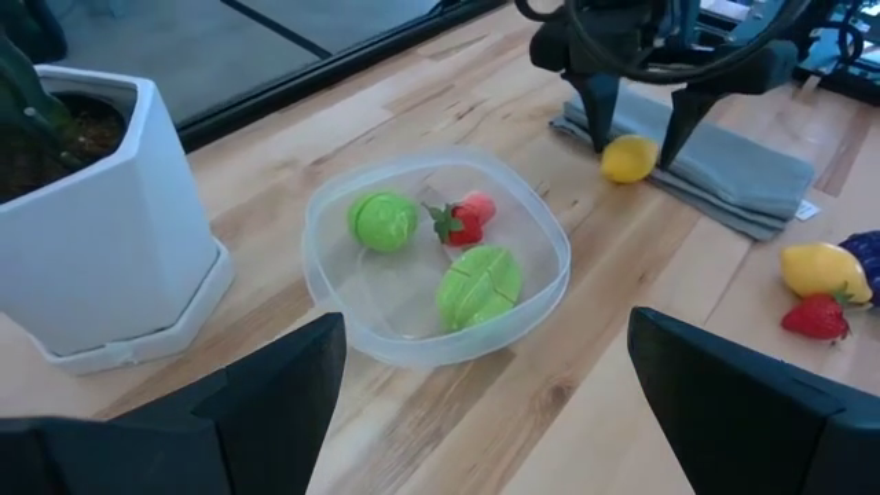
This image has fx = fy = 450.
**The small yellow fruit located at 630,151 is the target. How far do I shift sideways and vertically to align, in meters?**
0.158 to the right, 0.003 up

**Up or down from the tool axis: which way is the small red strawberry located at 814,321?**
down

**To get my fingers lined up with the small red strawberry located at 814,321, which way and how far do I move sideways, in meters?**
0.252 to the right

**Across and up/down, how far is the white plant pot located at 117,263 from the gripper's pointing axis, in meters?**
0.187 to the left, 0.032 down

